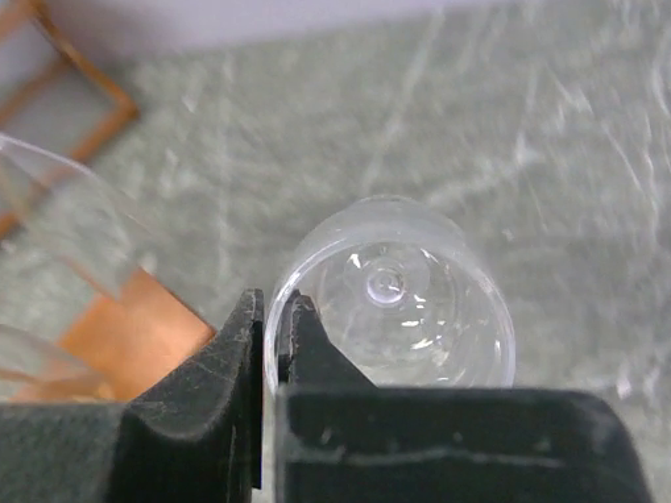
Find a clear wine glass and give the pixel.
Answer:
[390,306]

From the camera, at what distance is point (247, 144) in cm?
57.5

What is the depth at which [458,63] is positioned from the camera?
0.549 m

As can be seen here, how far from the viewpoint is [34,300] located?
1.810ft

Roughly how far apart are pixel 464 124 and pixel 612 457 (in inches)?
19.85

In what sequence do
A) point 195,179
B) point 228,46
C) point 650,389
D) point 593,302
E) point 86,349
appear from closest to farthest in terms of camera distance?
1. point 650,389
2. point 593,302
3. point 86,349
4. point 195,179
5. point 228,46

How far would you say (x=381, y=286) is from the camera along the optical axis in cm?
17.4

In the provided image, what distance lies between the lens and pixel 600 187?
0.450 m

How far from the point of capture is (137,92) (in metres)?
0.666

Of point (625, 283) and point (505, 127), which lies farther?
point (505, 127)

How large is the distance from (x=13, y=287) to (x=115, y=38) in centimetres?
32.8

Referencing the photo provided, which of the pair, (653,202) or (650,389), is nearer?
(650,389)

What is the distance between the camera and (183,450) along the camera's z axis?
0.046 metres

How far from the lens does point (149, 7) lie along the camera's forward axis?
63.9 centimetres

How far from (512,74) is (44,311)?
49.7 centimetres

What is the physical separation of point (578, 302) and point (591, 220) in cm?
6.8

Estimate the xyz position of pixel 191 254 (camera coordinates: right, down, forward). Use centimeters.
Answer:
(-13.4, 0.3, 52.6)

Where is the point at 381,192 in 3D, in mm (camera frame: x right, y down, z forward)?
(40, -51, 501)
